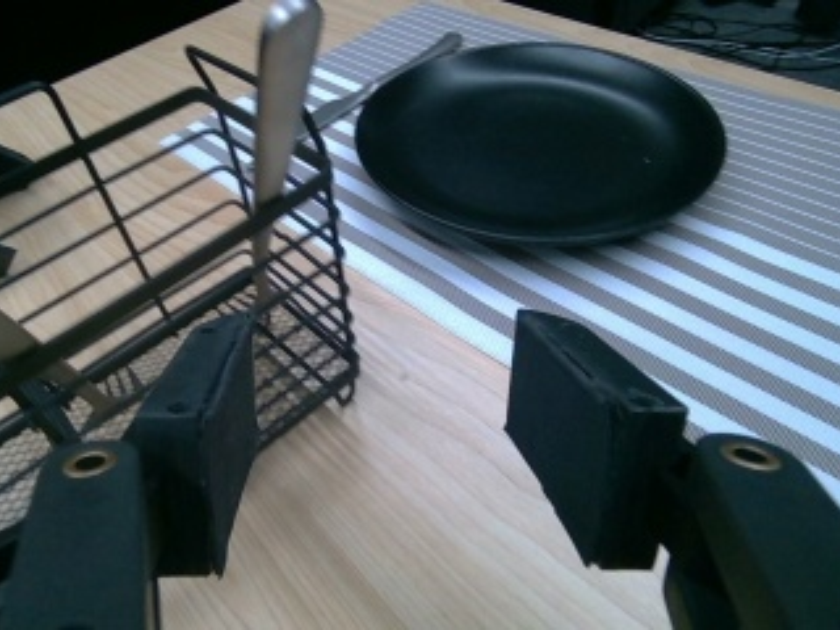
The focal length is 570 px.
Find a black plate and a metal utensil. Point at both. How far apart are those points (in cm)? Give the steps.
Black plate: pixel (542, 143), depth ~ 35.9 cm
Metal utensil: pixel (282, 111), depth ~ 11.9 cm
Gap in the image plane ~ 15.5 cm
Depth gap = 35.9 - 11.9 = 24.0 cm
Distance = sqrt(gap in the image plane**2 + depth gap**2) = sqrt(15.5**2 + 24.0**2) = 28.6 cm
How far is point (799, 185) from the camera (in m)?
0.32
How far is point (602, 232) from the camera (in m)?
0.28
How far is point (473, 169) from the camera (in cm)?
34.9
